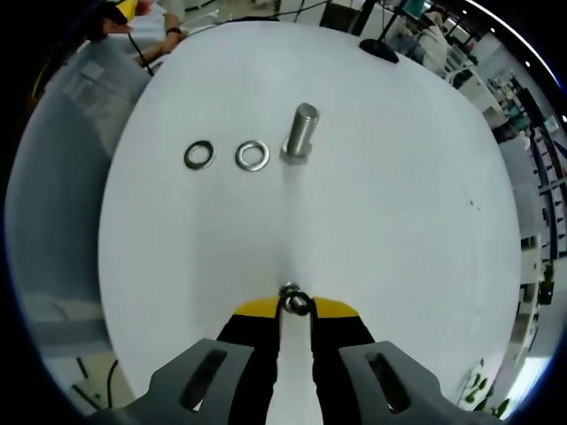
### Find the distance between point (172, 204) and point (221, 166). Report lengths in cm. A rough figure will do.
6 cm

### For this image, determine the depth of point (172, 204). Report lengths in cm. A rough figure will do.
16 cm

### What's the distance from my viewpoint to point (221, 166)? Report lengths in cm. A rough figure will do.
18 cm

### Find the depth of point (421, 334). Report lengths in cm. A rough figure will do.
17 cm

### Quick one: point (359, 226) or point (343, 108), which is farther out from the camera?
Point (343, 108)

